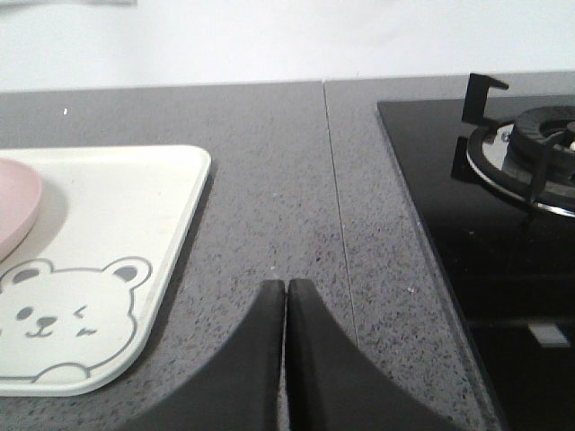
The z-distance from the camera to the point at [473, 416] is 20.7 cm.
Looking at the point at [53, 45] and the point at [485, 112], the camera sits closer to the point at [485, 112].
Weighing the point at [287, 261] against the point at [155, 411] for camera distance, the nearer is the point at [155, 411].
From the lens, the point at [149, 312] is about 26.0 cm away.
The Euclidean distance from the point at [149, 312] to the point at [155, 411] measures 21.2 cm.
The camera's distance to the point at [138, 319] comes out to 27.0 cm.
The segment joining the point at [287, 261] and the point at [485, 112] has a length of 30.9 cm.
